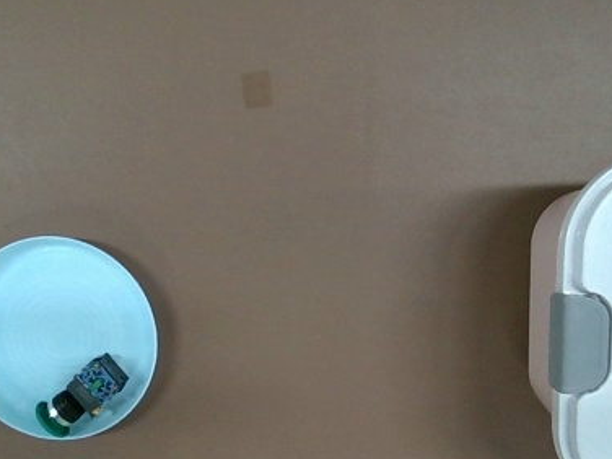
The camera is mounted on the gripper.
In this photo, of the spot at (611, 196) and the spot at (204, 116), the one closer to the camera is the spot at (611, 196).
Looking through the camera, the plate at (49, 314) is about 0.555 m away.
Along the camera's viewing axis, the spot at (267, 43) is 0.549 m out.
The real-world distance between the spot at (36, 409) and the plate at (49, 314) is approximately 0.085 m.
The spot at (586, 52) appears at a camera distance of 0.549 m.
